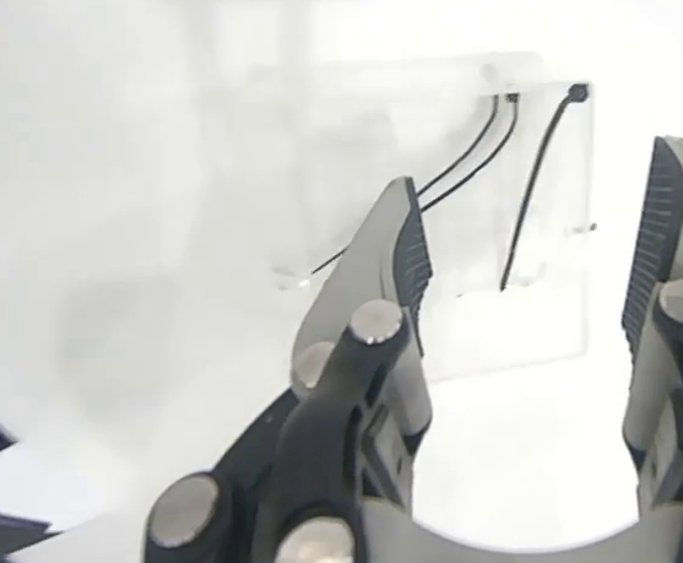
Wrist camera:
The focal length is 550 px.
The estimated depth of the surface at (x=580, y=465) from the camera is 25.1 cm.
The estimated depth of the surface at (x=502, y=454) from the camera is 24.8 cm.
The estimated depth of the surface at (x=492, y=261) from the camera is 20.0 cm.
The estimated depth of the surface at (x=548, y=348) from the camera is 21.9 cm.
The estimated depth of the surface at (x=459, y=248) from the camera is 19.8 cm.
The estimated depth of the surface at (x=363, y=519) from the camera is 7.0 cm.
